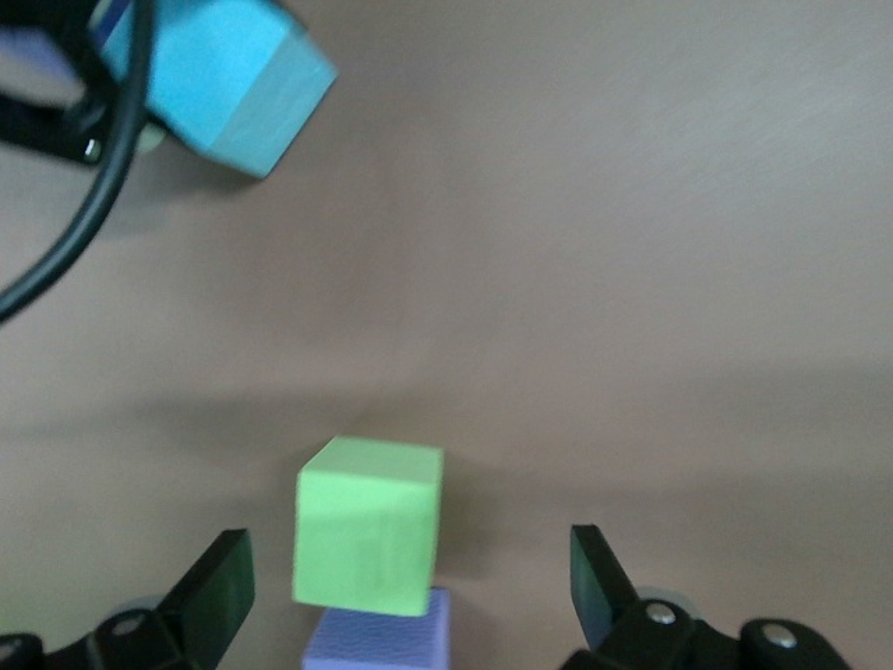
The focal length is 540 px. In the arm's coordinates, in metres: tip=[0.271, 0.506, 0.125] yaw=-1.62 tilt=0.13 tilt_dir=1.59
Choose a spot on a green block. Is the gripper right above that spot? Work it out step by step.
Green block: at (367, 492)
Spot straight below the gripper: (456, 425)
Gap right in the image ≈ -0.026 m
Gap up in the image ≈ -0.006 m
Image right, in the arm's axes = (cos(yaw), sin(yaw)) = (cos(-1.62), sin(-1.62)) = (-0.049, -0.999)
Image up, in the arm's axes = (-sin(yaw), cos(yaw)) = (0.999, -0.049)
Move = gap right × image right + gap up × image up = -0.026 × (-0.049, -0.999) + (-0.006) × (0.999, -0.049) = (-0.005, 0.026) m
New position = tip + move = (0.271, 0.506) + (-0.005, 0.026) = (0.266, 0.532) m
Length of the move = √((-0.005)² + 0.026²) = 0.026 m
Lined up (within 0.02 m)? 0.026 ≥ 0.02, so no
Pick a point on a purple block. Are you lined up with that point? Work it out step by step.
Purple block: at (352, 641)
Spot straight below the gripper: (456, 425)
Gap right in the image ≈ -0.040 m
Gap up in the image ≈ -0.082 m
Image right, in the arm's axes = (cos(yaw), sin(yaw)) = (cos(-1.62), sin(-1.62)) = (-0.049, -0.999)
Image up, in the arm's axes = (-sin(yaw), cos(yaw)) = (0.999, -0.049)
Move = gap right × image right + gap up × image up = -0.040 × (-0.049, -0.999) + (-0.082) × (0.999, -0.049) = (-0.080, 0.044) m
New position = tip + move = (0.271, 0.506) + (-0.080, 0.044) = (0.191, 0.550) m
Length of the move = √((-0.080)² + 0.044²) = 0.091 m
Lined up (within 0.02 m)? 0.091 ≥ 0.02, so no
